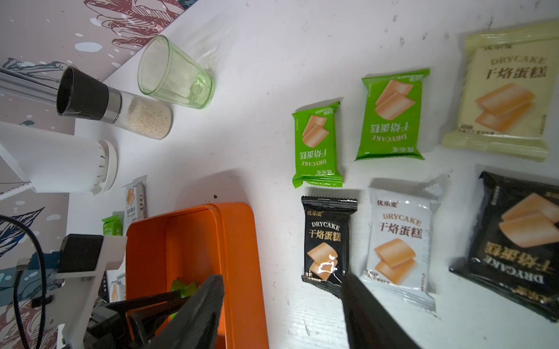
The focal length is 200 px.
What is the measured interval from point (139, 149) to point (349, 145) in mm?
409

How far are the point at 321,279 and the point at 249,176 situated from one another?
0.14 metres

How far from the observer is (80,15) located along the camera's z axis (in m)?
0.40

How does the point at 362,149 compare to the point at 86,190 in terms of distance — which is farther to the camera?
the point at 86,190

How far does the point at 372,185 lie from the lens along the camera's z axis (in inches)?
7.34

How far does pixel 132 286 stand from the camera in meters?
0.27

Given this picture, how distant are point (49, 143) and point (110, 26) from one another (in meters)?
0.26

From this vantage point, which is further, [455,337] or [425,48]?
[425,48]

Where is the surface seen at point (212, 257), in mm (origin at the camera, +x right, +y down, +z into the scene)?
(-92, 110, 271)

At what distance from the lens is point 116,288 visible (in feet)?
1.18

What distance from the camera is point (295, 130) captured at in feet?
0.72

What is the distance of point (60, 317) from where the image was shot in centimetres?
15.9

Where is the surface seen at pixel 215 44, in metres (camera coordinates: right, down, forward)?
(-0.104, -0.194, 0.317)

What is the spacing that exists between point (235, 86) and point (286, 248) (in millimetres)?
220

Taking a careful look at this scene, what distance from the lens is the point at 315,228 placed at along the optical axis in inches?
7.58

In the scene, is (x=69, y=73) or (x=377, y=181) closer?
(x=377, y=181)

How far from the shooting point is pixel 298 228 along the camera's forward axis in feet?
0.72

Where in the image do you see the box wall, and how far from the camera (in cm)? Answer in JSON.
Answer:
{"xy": [239, 247], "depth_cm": 21.3}
